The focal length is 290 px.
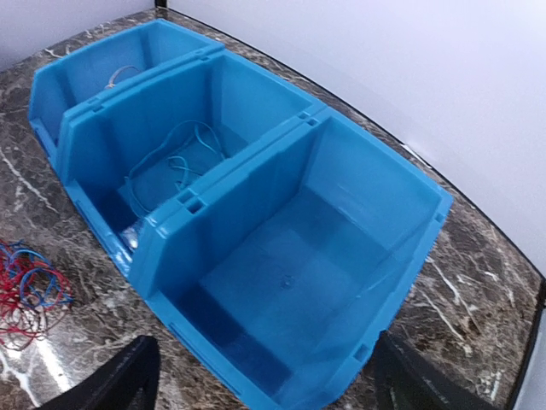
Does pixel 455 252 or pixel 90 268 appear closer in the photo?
pixel 90 268

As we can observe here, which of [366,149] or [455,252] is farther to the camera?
[455,252]

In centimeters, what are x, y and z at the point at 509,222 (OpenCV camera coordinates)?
(42.0, 2.9, 38.0)

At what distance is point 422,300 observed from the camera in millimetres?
292

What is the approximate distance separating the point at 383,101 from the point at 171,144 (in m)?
0.355

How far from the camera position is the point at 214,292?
0.268 meters

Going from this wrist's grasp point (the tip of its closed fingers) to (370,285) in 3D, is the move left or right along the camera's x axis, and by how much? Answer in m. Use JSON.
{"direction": "right", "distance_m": 0.099}

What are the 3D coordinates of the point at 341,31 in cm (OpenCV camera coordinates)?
(13.2, -29.9, 43.0)

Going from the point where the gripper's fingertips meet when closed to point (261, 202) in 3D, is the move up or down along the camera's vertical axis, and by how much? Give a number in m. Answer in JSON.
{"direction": "up", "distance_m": 0.055}

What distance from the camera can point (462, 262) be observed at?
1.075 ft

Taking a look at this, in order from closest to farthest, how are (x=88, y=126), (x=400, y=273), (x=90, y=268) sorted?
(x=400, y=273)
(x=88, y=126)
(x=90, y=268)

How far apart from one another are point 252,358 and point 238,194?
0.482 ft

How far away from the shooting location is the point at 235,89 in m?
0.338

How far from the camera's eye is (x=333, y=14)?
420 mm

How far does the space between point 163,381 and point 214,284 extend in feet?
0.349

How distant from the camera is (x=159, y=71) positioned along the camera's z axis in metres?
0.272

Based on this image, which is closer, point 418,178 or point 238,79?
point 418,178

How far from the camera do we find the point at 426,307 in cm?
28.7

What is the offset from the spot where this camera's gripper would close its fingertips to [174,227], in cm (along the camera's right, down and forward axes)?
(-5.8, -3.8, 8.7)

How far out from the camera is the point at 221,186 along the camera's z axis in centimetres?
20.3

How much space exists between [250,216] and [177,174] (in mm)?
124

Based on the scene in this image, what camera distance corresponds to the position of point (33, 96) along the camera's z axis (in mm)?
278

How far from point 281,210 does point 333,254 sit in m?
0.077

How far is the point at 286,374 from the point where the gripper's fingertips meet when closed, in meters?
0.172

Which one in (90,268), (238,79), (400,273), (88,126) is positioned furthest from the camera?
(238,79)

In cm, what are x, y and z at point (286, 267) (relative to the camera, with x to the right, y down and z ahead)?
(2.2, 6.3, 29.3)

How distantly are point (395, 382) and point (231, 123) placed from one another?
36.0 cm
